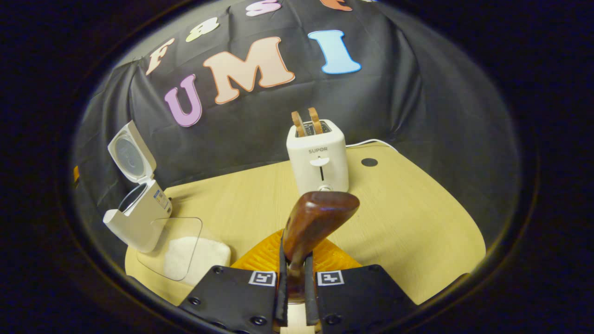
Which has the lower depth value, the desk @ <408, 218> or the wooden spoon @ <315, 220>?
The nearer one is the wooden spoon.
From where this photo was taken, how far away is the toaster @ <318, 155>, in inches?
Maybe 11.4 inches.
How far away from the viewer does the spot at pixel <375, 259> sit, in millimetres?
186 millimetres.
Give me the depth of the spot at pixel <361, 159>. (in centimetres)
The spot at pixel <361, 159> sits about 47.7 centimetres away.
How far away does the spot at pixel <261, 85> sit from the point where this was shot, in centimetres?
The spot at pixel <261, 85> sits about 51.6 centimetres away.
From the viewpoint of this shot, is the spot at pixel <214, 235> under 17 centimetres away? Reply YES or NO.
NO
